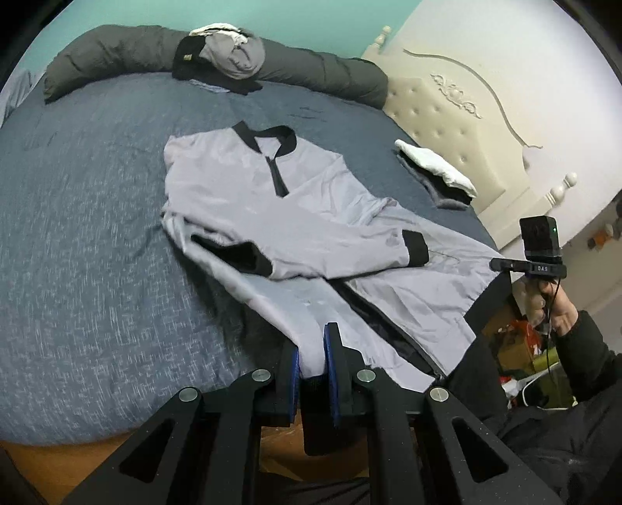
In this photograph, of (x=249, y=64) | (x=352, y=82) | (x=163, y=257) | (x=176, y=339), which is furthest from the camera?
(x=352, y=82)

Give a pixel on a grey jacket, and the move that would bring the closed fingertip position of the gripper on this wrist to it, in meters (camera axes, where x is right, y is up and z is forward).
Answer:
(241, 183), offset (-0.135, 0.189, 0.288)

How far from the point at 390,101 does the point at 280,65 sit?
2.278ft

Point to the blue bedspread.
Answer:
[78, 233]

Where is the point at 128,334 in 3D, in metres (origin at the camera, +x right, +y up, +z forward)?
(-0.230, -0.087, 0.222)

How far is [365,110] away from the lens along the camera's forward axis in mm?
1088

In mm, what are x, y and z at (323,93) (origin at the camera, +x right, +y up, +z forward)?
(53, 890, 1011)

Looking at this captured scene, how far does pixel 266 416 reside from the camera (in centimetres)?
6.3

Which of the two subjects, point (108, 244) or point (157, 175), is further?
point (157, 175)

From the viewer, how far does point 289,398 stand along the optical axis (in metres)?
0.07

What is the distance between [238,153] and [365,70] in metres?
1.06

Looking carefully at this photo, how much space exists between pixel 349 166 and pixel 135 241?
606 mm

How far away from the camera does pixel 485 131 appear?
774 mm

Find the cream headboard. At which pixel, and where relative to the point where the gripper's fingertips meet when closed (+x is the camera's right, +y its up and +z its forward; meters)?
[459,128], offset (0.718, 0.705, 0.744)

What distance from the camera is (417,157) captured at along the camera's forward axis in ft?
2.63

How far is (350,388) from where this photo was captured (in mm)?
74

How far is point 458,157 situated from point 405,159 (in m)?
0.35

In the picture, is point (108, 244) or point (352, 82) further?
point (352, 82)

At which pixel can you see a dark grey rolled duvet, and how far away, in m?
(331, 74), 0.929 m

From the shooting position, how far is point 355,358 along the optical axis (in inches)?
3.67

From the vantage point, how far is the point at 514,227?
0.78m
